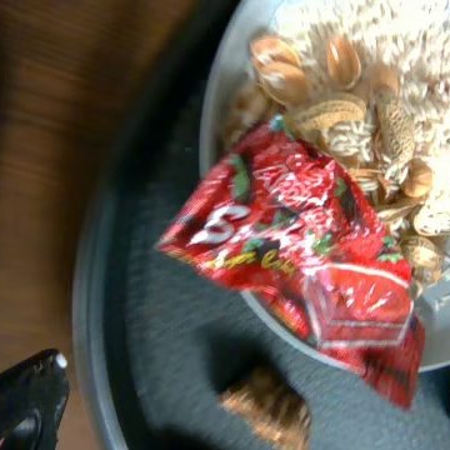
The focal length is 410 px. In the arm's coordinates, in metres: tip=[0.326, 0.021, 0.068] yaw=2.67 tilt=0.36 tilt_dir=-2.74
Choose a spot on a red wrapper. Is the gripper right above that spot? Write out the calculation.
Red wrapper: at (278, 231)
Going straight down, the gripper lands at: (218, 273)
Gap right in the image ≈ 0.015 m
Gap up in the image ≈ 0.025 m
Image right, in the arm's axes = (cos(yaw), sin(yaw)) = (cos(2.67), sin(2.67)) = (-0.891, 0.454)
Image up, in the arm's axes = (-sin(yaw), cos(yaw)) = (-0.454, -0.891)
Move = gap right · image right + gap up · image up = 0.015 · (-0.891, 0.454) + 0.025 · (-0.454, -0.891) = (-0.025, -0.015) m
Goal = tip + move = (0.326, 0.021) + (-0.025, -0.015) = (0.301, 0.006) m
Length of the move = √((-0.025)² + (-0.015)²) = 0.029 m
Lined up (within 0.02 m)? 0.029 ≥ 0.02, so no
